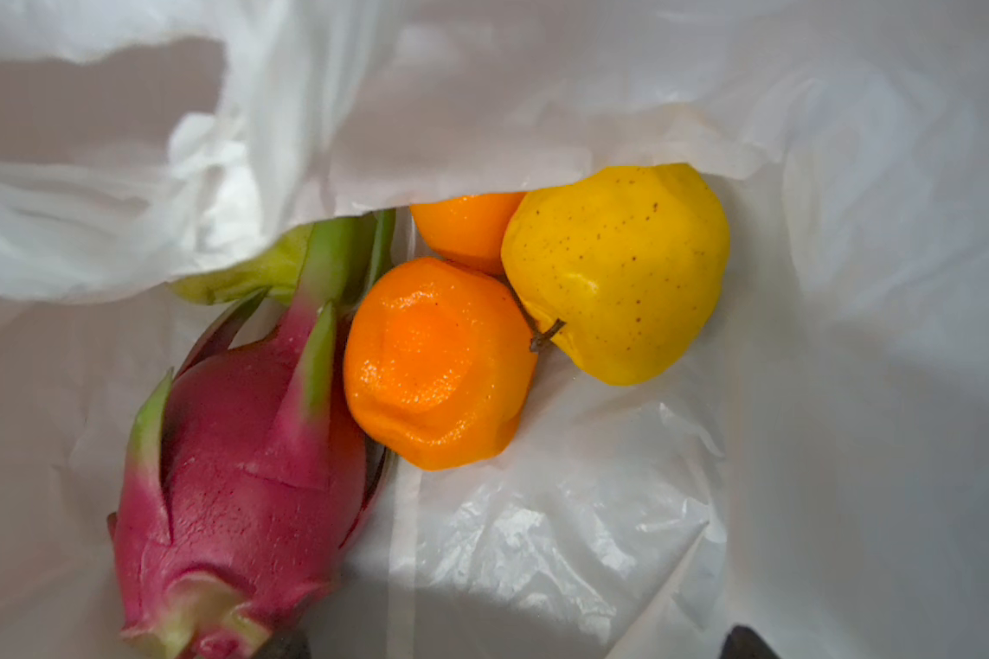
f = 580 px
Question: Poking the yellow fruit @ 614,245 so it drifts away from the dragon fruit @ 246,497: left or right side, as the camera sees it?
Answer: left

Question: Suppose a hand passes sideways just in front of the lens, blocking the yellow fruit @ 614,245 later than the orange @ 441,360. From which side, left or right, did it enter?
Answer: left

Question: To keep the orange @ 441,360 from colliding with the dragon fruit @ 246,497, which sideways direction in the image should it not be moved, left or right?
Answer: left

